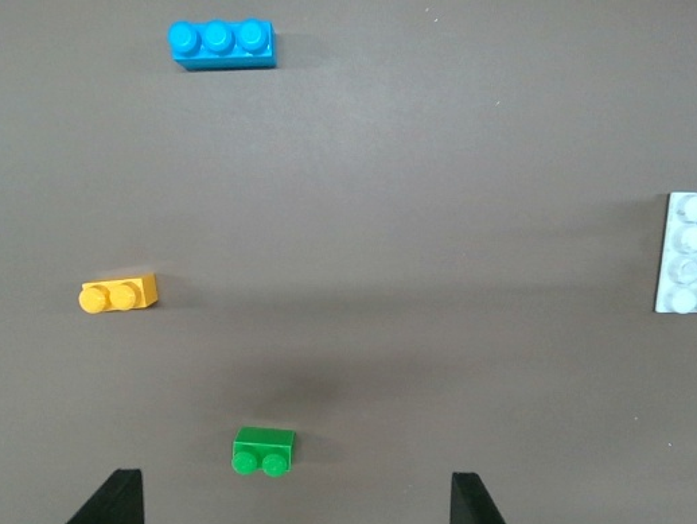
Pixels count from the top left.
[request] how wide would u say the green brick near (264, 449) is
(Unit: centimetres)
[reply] ~4.6 cm
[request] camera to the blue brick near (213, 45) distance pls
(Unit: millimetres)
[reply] ~478 mm
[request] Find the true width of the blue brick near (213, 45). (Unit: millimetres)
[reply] ~44 mm
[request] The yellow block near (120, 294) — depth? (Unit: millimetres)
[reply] ~517 mm
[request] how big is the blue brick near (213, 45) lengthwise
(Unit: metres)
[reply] ~0.094 m
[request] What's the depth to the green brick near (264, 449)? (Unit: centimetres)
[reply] ~56.2 cm
